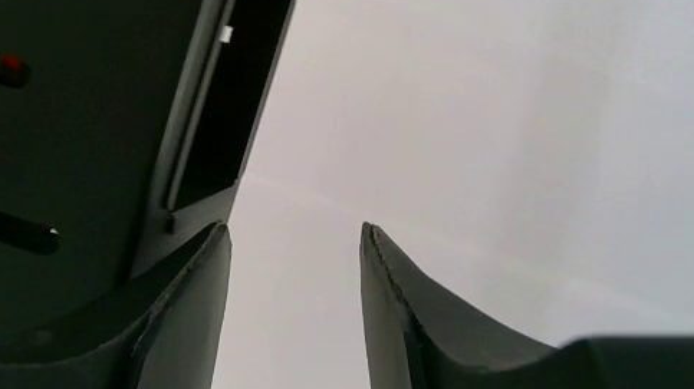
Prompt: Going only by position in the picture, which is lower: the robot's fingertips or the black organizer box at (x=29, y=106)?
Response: The robot's fingertips are lower in the picture.

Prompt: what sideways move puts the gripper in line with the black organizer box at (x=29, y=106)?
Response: About 53 mm to the left, I think.

